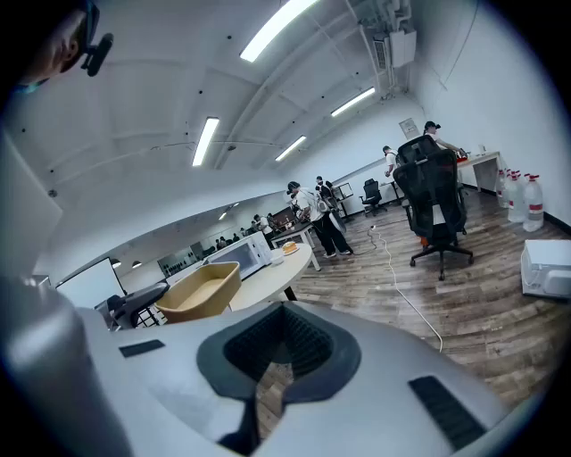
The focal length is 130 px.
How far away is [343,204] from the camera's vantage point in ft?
13.907

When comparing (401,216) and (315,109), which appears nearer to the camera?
(401,216)

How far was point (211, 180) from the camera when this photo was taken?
334.3 centimetres

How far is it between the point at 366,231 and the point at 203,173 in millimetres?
4288

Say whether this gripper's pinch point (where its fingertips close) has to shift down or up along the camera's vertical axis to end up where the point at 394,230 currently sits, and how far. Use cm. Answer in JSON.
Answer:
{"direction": "up", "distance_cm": 9.1}

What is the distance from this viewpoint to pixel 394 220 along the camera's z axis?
7.363 feet

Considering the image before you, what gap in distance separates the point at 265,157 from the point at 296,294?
4.280 meters

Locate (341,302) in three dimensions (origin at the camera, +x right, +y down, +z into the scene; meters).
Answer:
(0.536, 0.677, 1.183)

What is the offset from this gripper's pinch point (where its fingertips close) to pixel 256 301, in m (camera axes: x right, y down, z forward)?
(-0.116, 0.227, 0.406)

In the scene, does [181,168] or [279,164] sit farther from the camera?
[279,164]

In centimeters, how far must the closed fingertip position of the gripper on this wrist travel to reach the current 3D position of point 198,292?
21.8

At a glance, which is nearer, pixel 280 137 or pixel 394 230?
pixel 394 230

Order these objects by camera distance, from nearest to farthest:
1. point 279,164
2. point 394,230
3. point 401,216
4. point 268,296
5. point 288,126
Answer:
point 268,296
point 394,230
point 401,216
point 288,126
point 279,164

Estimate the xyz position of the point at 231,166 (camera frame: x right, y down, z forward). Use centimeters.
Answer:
(-175.4, -212.7, 387.5)

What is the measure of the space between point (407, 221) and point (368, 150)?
8.715ft

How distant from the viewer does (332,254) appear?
7.346ft

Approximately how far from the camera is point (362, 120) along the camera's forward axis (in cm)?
299.1

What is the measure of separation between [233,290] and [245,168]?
4.810 m

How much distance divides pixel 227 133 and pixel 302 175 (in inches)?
115.73

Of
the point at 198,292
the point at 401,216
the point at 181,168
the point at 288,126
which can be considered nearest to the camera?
the point at 198,292

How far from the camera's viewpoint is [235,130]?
261.3 cm

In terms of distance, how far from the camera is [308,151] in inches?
170.11

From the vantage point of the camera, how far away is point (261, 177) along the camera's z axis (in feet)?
15.115

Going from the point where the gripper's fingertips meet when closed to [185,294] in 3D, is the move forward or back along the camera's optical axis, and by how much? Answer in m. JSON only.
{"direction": "forward", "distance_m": 0.101}

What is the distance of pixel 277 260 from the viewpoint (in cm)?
84.7

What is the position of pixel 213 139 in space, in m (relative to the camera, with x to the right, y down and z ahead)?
(-1.713, -2.199, 2.573)

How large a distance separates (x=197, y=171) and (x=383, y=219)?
188.57 inches
